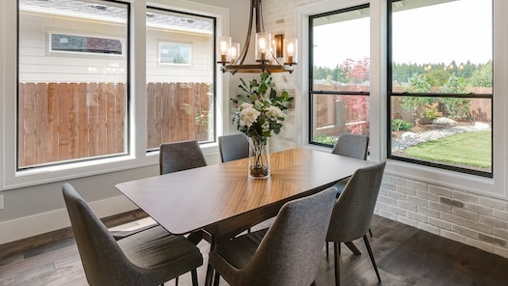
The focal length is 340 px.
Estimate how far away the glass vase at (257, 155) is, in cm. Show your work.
Edges: (259, 138), (259, 178)
True size ≈ 31.4 cm
Size in pixels = 178 - 138 = 40 px
Distance from the camera = focal length · true size / size in pixels = 340 · 31.4 / 40 = 266.9 cm
